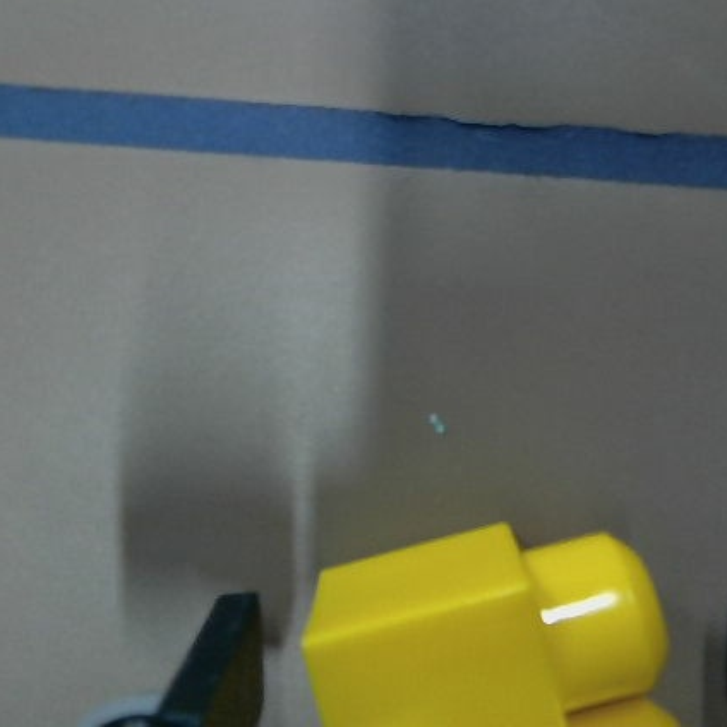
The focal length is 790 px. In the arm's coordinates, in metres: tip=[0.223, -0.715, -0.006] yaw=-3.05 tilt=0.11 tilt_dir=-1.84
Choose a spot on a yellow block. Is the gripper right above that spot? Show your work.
Yellow block: at (487, 623)
Spot straight below the gripper: (500, 603)
Error right in the image ≈ -0.006 m
Error up in the image ≈ 0.011 m (as if seen from straight overhead; perspective puts the point's pixel below the landing spot)
Image right, in the arm's axes = (cos(yaw), sin(yaw)) = (cos(-3.05), sin(-3.05)) = (-0.996, -0.091)
Image up, in the arm's axes = (-sin(yaw), cos(yaw)) = (0.091, -0.996)
Move = error right * image right + error up * image up = -0.006 * (-0.996, -0.091) + 0.011 * (0.091, -0.996) = (0.007, -0.010) m
Target = tip + move = (0.223, -0.715) + (0.007, -0.010) = (0.230, -0.725) m
Distance to move = sqrt(0.007^2 + (-0.010)^2) = 0.012 m
Lined up (within 0.02 m)? 0.012 < 0.02, so yes
